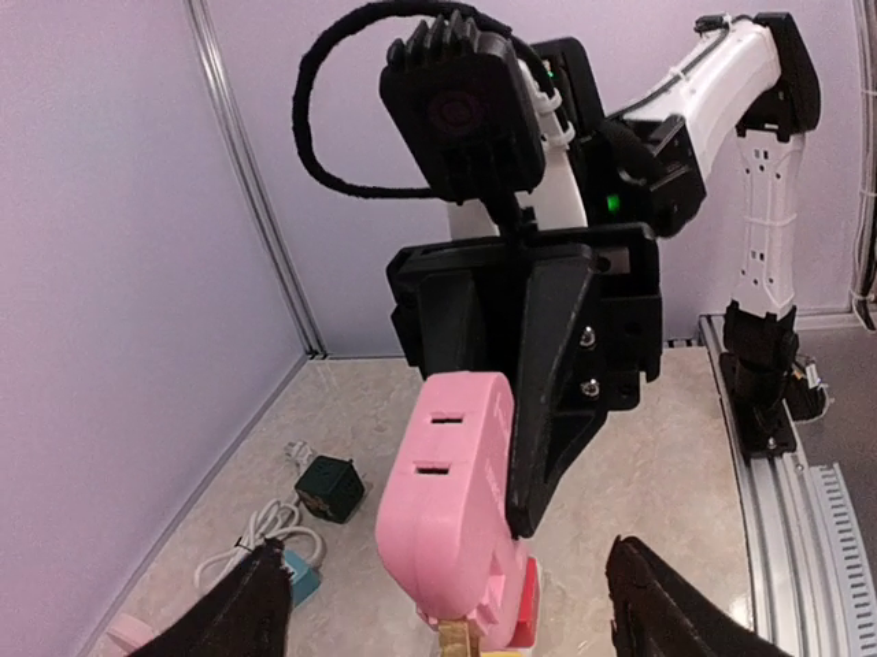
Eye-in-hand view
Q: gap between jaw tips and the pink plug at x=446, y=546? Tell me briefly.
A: Distance from the claw tips to the pink plug at x=446, y=546 is estimated at 0.022 m.
